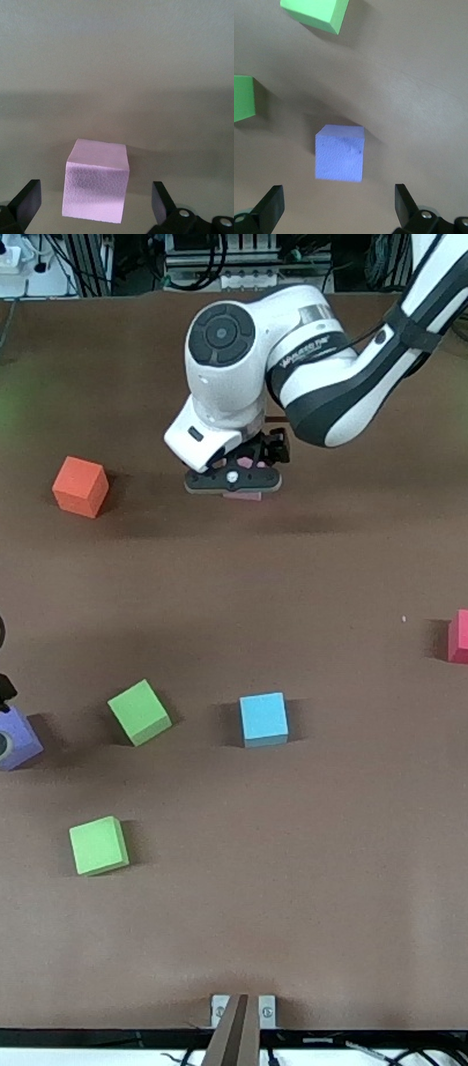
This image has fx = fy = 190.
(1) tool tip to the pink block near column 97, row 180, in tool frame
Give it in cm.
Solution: 0.0 to the right, 0.8 up and 0.2 forward
